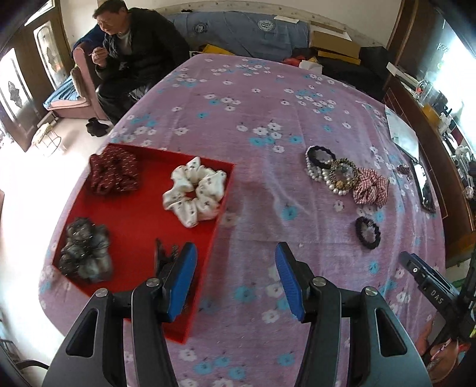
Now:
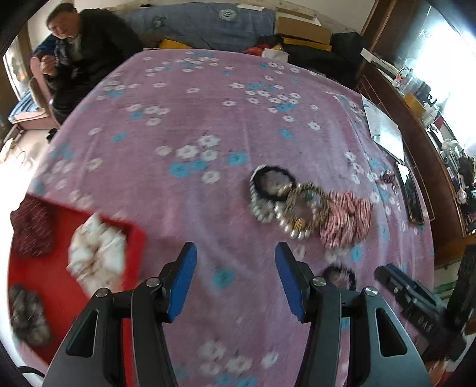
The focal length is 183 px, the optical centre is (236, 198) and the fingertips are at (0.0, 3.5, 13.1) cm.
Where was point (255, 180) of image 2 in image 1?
[308, 154]
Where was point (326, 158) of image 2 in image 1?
[356, 148]
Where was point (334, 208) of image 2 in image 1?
[362, 177]
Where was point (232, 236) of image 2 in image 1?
[294, 187]
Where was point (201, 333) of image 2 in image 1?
[271, 255]
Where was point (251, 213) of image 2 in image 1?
[307, 174]
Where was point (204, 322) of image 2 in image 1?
[274, 246]
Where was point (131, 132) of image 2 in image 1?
[212, 113]
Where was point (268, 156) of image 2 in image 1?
[316, 141]
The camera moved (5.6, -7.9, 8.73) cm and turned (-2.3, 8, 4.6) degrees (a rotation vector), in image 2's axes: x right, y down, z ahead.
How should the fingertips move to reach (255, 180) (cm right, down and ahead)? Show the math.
Same point in image 1: (308, 154)
Lens distortion: too large to triangulate
Estimated depth ≈ 22.8 cm
Right of the camera = (x − centre x) × depth / focal length = (255 − 236) × 22.8 / 183 = 2.4 cm
Down from the camera = (y − centre y) × depth / focal length = (180 − 198) × 22.8 / 183 = -2.2 cm
From the fingertips = (right, down, depth) − fingertips = (2.4, -2.2, 22.8) − (0.0, 3.5, 13.1) = (2.4, -5.7, 9.7) cm
Would closing now pinch that exact spot? no
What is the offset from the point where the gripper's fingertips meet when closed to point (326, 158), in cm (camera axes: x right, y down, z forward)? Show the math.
Same point in image 1: (356, 148)
Lens distortion: too large to triangulate
Estimated depth ≈ 27.8 cm
Right of the camera ≈ 15.1 cm
Down from the camera ≈ -6.8 cm
From the fingertips = (right, down, depth) − fingertips = (15.1, -6.8, 27.8) − (0.0, 3.5, 13.1) = (15.1, -10.3, 14.7) cm
Would closing now pinch that exact spot? no
